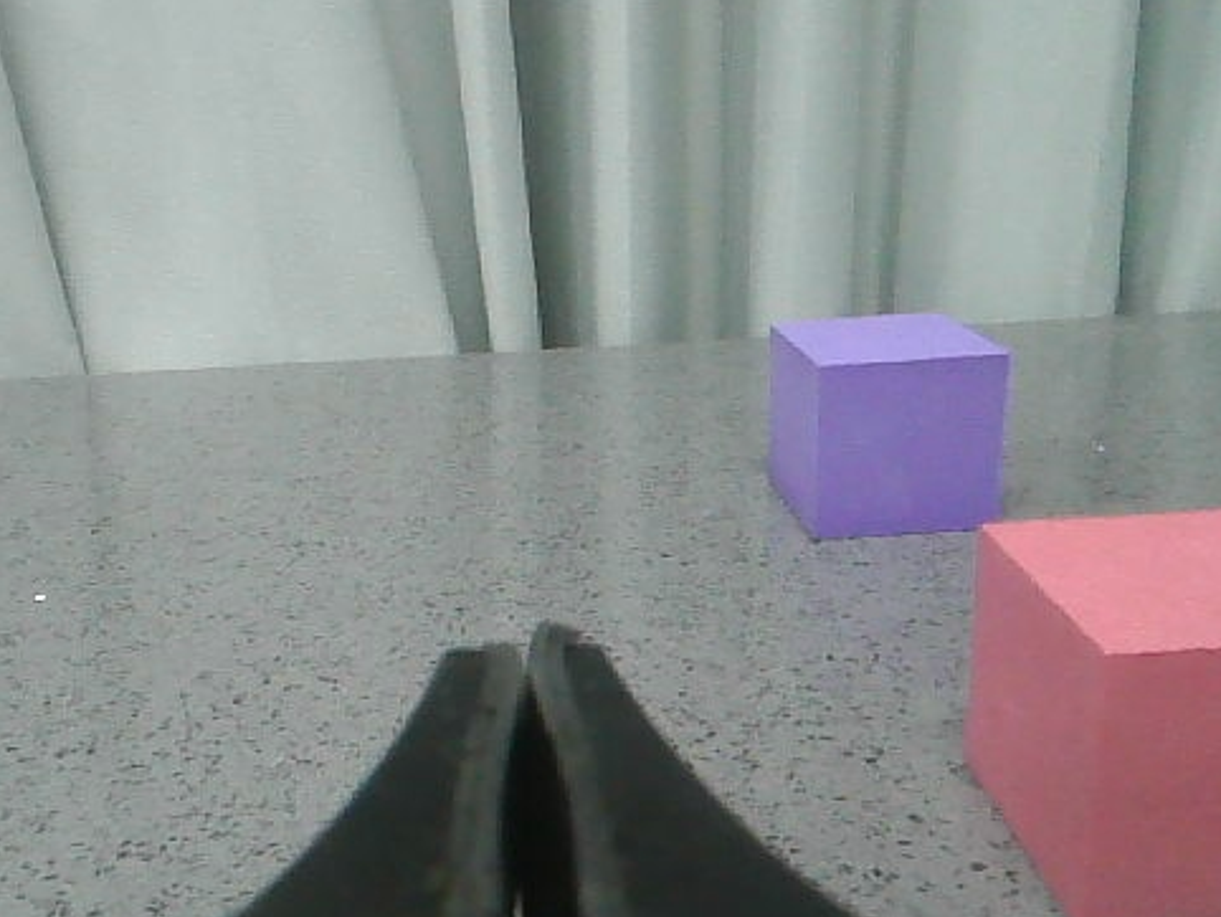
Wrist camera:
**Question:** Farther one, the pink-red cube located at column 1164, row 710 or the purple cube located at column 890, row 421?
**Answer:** the purple cube

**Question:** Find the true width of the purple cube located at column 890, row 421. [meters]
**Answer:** ~0.081 meters

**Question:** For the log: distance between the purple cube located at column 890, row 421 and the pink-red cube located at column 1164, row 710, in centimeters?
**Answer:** ~18.5 centimeters

